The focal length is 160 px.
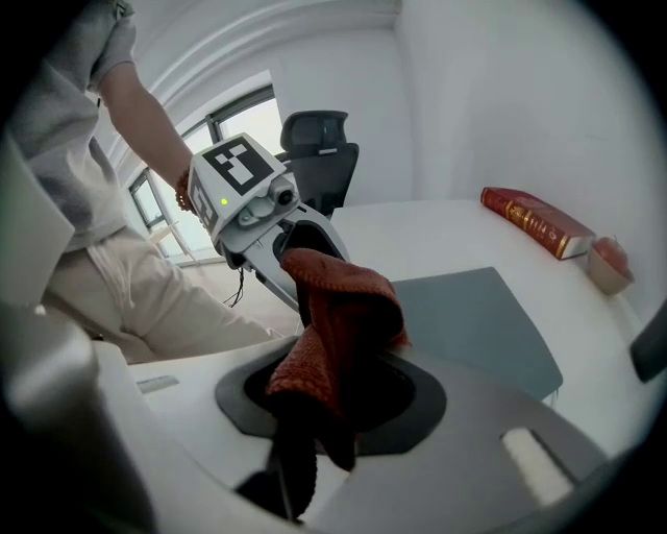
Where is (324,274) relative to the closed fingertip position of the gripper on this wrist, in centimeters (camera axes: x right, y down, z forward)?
(0.1, -4.6, -1.1)

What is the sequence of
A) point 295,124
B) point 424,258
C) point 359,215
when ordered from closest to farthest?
point 424,258, point 359,215, point 295,124

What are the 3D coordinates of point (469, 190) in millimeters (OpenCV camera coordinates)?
(624, -334, 552)

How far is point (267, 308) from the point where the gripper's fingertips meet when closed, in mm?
1319

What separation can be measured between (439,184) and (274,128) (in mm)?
1629

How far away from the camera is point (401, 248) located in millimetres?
242

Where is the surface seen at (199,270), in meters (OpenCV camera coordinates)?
(-2.176, 0.125, 2.097)

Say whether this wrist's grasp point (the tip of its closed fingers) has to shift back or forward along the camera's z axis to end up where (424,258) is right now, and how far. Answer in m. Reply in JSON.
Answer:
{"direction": "forward", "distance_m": 0.107}

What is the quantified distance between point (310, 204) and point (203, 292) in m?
0.693

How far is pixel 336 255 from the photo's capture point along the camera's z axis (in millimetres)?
199

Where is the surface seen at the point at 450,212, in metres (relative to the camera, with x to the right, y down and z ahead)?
(0.288, -0.125, 0.325)

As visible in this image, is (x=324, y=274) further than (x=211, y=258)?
No

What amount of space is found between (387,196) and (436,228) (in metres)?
1.146

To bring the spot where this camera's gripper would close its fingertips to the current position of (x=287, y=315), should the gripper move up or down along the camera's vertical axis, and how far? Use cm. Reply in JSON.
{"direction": "down", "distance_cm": 35.4}

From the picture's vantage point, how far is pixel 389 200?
1.283 m

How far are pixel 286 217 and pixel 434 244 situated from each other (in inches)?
9.13

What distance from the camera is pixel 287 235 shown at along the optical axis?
7.27 inches

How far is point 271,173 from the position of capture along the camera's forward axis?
0.464 feet

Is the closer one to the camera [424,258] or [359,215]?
[424,258]

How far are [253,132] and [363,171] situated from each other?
50.60 inches

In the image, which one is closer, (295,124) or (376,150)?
(295,124)

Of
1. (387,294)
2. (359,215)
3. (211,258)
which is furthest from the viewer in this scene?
(211,258)

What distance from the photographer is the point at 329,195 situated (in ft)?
2.918

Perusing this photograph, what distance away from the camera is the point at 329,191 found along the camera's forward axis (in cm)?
87.0

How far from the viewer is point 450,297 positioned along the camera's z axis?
0.473 feet

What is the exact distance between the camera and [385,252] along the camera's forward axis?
0.241m

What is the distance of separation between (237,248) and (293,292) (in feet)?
0.227
